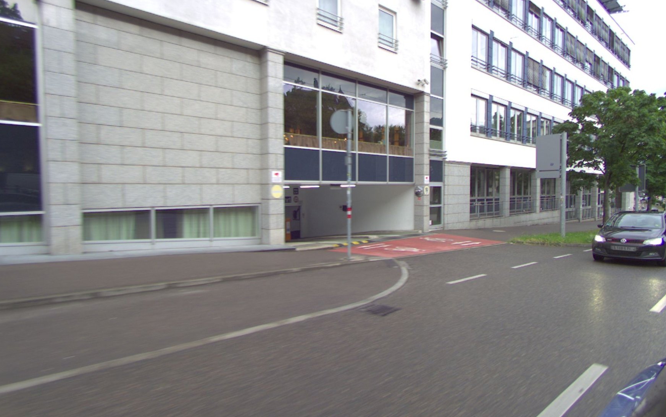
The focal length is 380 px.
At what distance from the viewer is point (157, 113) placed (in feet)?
33.2

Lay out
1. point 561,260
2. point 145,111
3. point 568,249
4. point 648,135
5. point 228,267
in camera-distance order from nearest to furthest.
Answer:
point 228,267, point 145,111, point 561,260, point 568,249, point 648,135

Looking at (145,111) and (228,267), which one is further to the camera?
(145,111)

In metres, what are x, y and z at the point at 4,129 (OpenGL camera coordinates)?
(-7.08, 1.64, -8.02)

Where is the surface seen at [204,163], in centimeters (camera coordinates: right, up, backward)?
(-378, 126, -1104)

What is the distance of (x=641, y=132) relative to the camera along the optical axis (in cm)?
1636

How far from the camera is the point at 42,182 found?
28.0 ft

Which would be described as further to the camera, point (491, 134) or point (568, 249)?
point (491, 134)

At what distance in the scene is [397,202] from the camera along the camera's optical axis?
1908 cm

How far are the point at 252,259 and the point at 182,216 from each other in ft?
11.8

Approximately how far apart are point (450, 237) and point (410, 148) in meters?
4.70

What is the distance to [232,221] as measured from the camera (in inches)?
480

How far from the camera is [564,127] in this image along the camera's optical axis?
66.0 ft

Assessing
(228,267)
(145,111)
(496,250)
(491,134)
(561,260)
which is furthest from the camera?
(491,134)

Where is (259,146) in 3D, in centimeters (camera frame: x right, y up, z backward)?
(-240, 193, -1226)

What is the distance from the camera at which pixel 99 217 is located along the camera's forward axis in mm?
9679

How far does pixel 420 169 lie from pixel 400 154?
137cm

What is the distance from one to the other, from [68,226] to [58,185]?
2.97ft

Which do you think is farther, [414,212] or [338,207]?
[338,207]

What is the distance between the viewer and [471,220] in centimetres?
2052

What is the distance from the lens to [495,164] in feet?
81.6

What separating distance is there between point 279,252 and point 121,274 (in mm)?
4469

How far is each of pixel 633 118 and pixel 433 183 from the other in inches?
340
